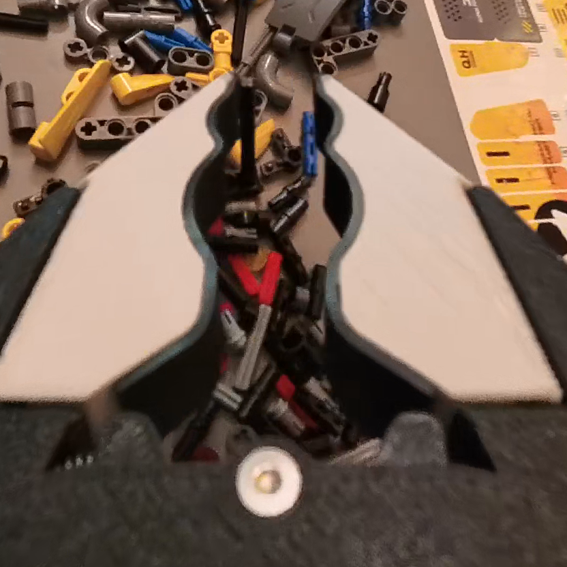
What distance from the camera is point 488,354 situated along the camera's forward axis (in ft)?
0.240

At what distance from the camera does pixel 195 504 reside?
5.8 centimetres

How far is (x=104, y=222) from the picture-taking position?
8.8cm

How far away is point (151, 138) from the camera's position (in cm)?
10.4

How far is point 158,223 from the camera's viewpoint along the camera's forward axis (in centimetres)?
8.8

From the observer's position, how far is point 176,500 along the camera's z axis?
0.191 feet

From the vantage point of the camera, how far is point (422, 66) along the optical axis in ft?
0.677

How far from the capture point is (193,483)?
5.9 centimetres
